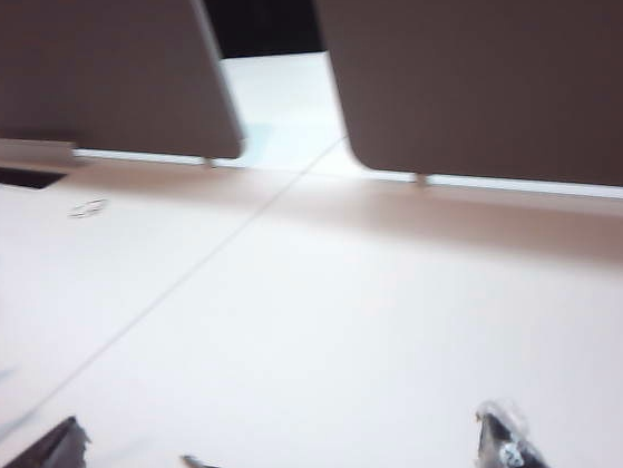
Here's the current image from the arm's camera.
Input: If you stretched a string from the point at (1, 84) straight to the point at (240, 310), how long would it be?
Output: Approximately 84.1 cm.
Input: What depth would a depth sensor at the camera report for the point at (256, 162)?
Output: The point at (256, 162) sits about 88.0 cm away.
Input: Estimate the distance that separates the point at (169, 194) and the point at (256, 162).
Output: ~15.5 cm
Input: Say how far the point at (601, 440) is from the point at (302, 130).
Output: That's roughly 74.1 cm.
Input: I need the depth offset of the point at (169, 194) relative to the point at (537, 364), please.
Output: 44.4 cm farther.
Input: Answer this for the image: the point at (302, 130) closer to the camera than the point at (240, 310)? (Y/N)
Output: N
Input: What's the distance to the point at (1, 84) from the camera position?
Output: 104.9 cm from the camera.
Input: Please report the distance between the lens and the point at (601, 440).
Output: I'd estimate 33.6 cm.
